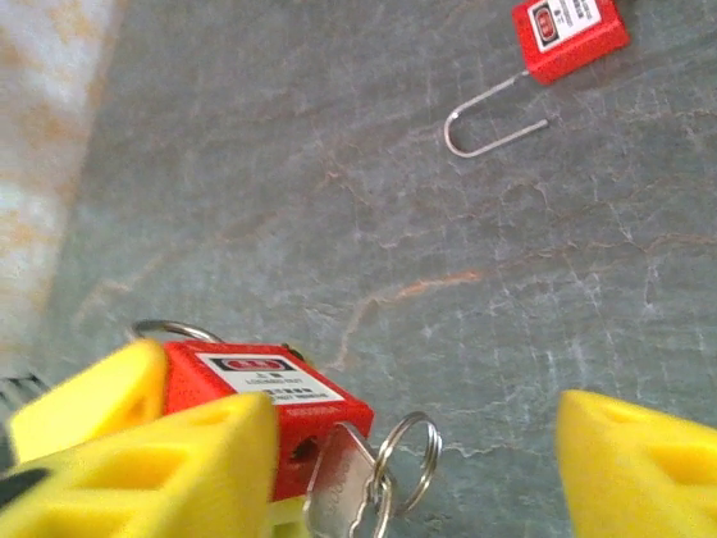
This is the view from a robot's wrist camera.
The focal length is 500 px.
[request] From which side of the photo should a sideways-moving cover start so that the key at (339, 489) stays visible longer than the red rectangular padlock at (206, 370), right or left?
[reply] left
[request] Numbering the items starting from the image's right edge, which gets number 1, the key at (339, 489) or the red rectangular padlock at (206, 370)?
[reply] the key
